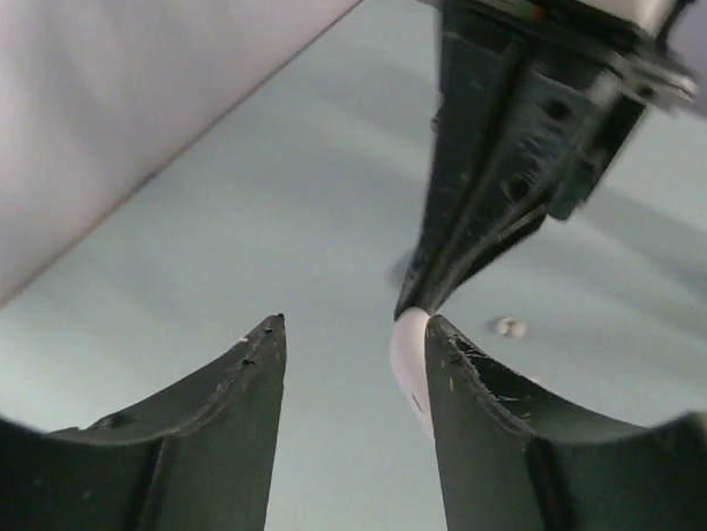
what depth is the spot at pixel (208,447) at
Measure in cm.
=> 7.3 cm
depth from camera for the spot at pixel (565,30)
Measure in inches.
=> 5.7 in
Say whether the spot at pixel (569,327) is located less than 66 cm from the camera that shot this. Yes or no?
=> yes
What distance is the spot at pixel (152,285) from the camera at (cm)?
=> 54.9 cm
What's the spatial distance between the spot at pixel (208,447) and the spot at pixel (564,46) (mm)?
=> 141 mm
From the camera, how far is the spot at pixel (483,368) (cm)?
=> 10.0 cm
